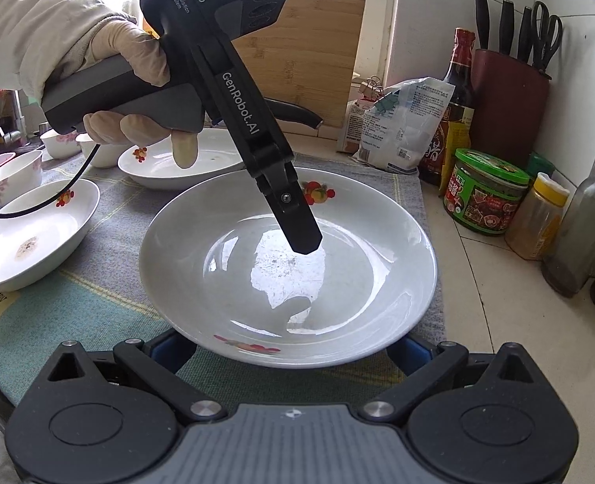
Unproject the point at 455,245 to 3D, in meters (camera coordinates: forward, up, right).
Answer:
(0.276, -0.002, 0.166)

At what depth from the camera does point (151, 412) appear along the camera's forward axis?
4.8cm

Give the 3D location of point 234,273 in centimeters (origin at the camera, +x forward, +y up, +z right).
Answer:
(16.9, -1.8, -3.7)

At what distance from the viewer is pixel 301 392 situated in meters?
0.144

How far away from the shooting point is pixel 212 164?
0.364 metres

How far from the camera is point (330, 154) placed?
1.463ft

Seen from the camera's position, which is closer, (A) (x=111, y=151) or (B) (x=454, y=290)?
(B) (x=454, y=290)

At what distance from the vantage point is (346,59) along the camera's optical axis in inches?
14.67

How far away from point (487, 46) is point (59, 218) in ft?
2.068

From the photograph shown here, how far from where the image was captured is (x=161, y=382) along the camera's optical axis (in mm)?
62

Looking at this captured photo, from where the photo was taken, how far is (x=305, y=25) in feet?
1.201

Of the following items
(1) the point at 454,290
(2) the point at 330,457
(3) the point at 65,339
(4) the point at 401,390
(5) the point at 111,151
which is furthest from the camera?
(5) the point at 111,151

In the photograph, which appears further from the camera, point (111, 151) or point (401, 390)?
point (111, 151)

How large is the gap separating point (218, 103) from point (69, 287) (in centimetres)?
19.0

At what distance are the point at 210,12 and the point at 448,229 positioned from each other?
1.001 ft

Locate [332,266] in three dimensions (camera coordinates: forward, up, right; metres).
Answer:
(0.177, -0.015, 0.021)

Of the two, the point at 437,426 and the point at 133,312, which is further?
the point at 133,312

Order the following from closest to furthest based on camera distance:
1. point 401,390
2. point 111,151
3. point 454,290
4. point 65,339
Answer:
point 401,390 < point 65,339 < point 454,290 < point 111,151

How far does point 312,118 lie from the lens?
38.9 centimetres

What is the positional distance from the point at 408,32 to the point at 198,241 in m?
0.472

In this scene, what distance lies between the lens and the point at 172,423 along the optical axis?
47mm

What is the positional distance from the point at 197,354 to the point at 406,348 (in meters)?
0.116

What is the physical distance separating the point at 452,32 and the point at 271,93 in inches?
13.03
